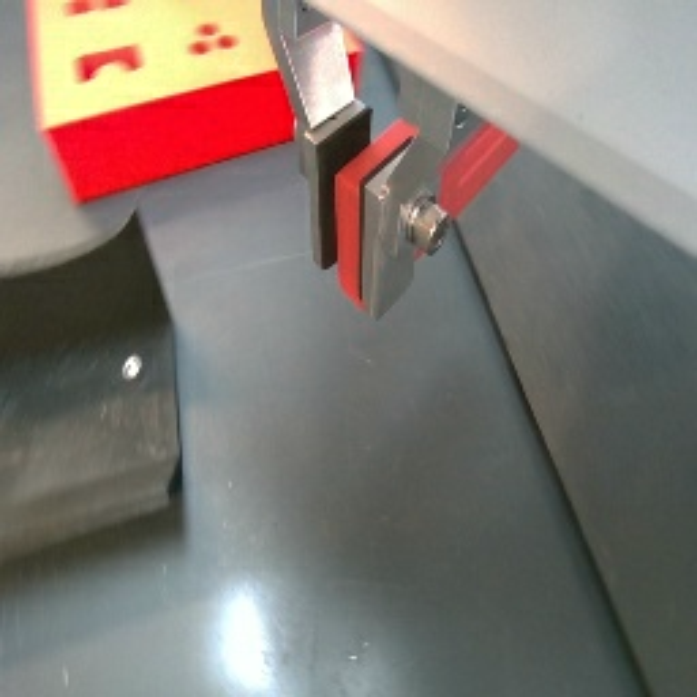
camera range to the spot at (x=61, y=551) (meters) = 0.212
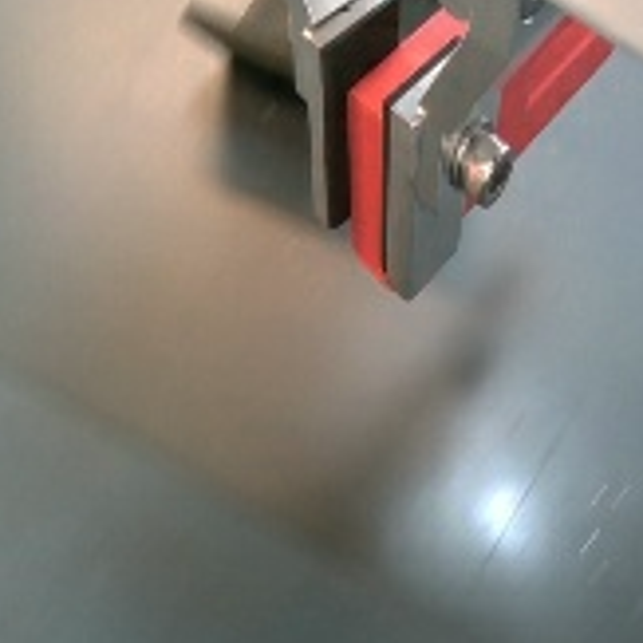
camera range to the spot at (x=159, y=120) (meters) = 0.275
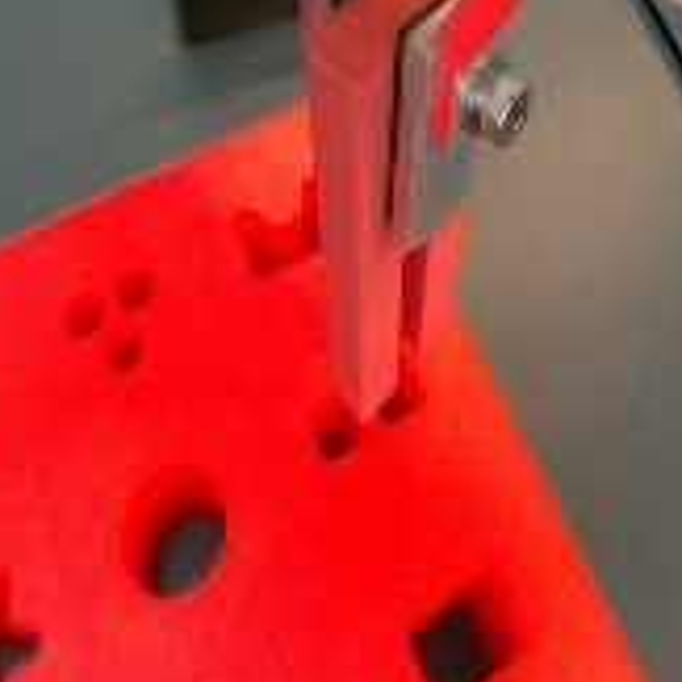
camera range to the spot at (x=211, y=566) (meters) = 0.262
